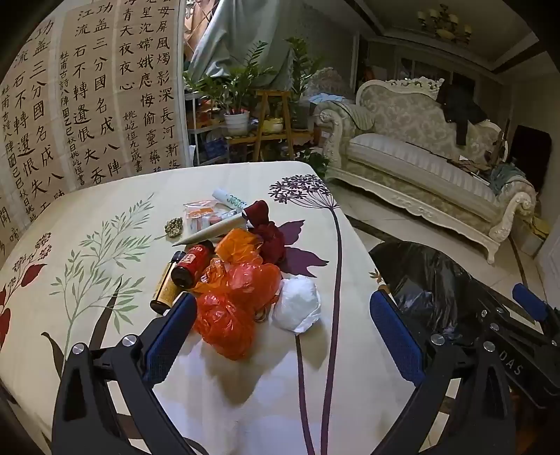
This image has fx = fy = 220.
**Please verify whether the lens is less than 540 mm from the spot at pixel (319, 228). True or false?**
true

**Please verify whether the lens is less than 2000 mm from the spot at pixel (211, 146). True or false?**
true

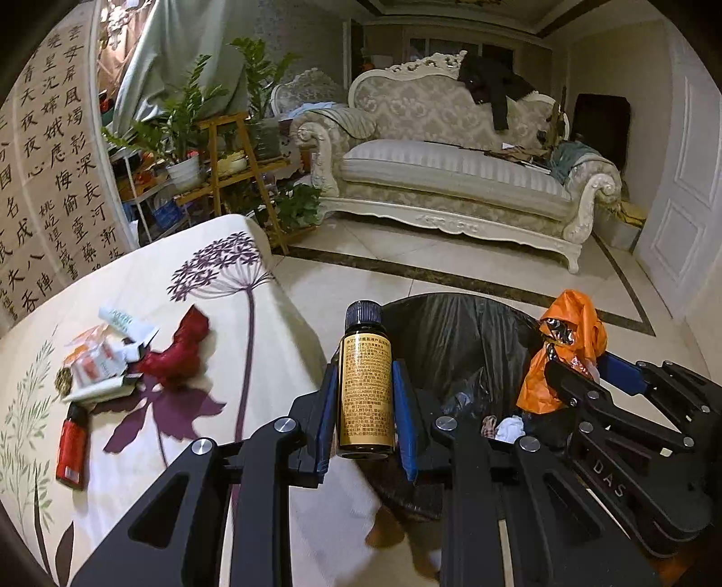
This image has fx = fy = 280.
**Please verify whether the lens is less than 2400 mm from the spot at pixel (391, 206). True or false?**
true

**Please verify whether the lens is less than 300 mm from the spot at pixel (361, 314). True or false?**
true

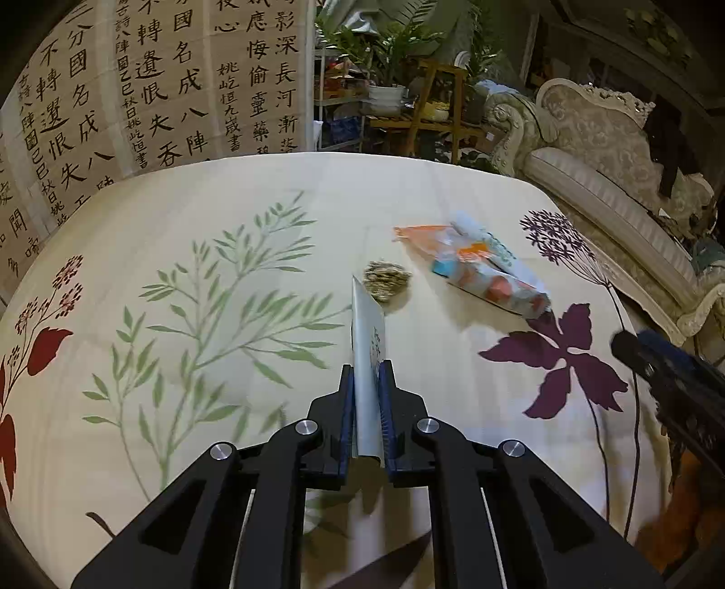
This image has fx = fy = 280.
**Please verify whether the lens is less than 300 mm from the spot at pixel (381, 223). True or false?**
true

**Please verify whether the lens is less than 600 mm from the spot at pixel (499, 221). True or false?**
true

